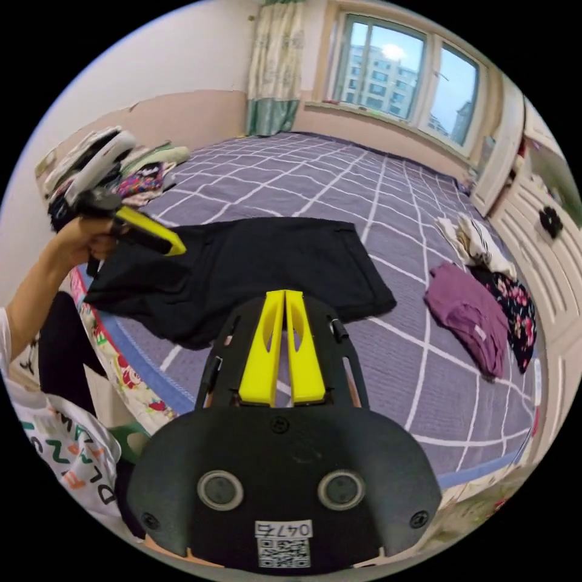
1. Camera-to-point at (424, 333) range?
About 12.6 inches.
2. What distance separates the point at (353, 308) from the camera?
About 12.5 inches.
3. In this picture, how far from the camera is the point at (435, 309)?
About 13.1 inches.
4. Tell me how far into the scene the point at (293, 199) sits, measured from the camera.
About 22.4 inches.
